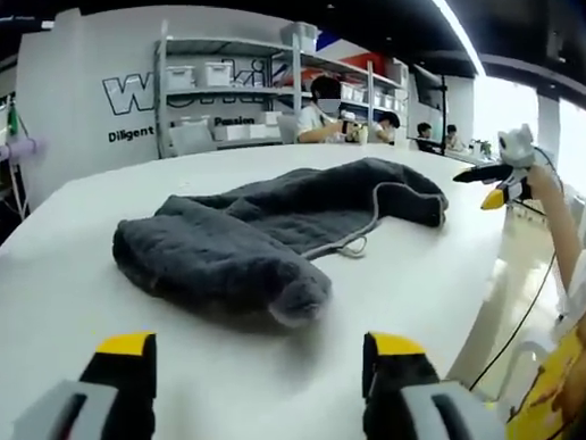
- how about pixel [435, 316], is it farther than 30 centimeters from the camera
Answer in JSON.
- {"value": false}
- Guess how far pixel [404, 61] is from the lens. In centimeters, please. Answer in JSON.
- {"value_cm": 429.8}
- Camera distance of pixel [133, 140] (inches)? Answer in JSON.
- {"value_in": 79.8}
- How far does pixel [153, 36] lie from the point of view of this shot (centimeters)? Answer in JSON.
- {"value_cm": 171.1}
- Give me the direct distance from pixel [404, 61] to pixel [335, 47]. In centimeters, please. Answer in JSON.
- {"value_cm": 221.4}
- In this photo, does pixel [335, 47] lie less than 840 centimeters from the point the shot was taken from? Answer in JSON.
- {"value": true}
